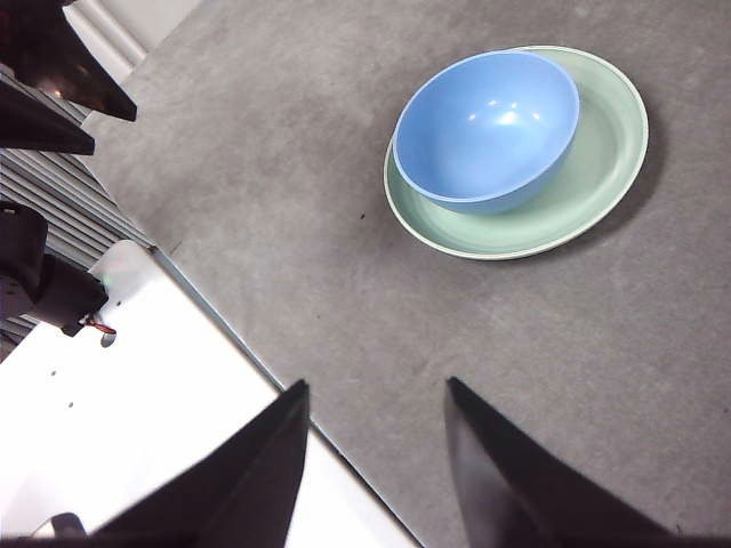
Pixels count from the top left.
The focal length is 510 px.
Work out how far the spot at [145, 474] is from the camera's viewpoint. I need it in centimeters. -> Roughly 42.3 centimeters
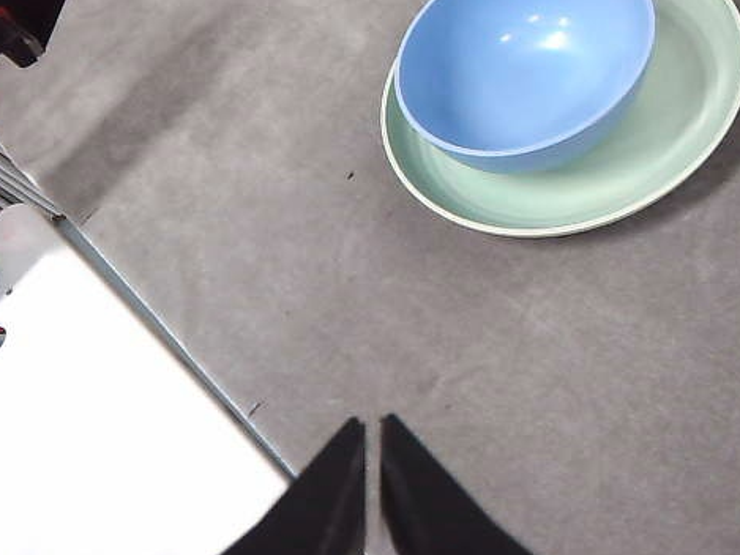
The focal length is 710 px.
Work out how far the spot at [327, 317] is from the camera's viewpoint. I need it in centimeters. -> Roughly 41.5 centimeters
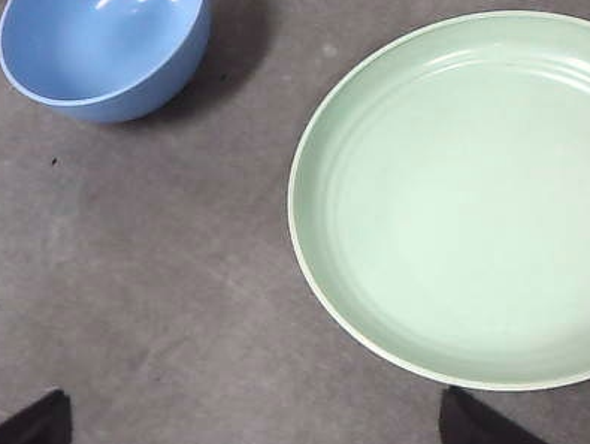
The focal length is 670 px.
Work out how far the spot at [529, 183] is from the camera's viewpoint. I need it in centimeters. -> Roughly 34.6 centimeters
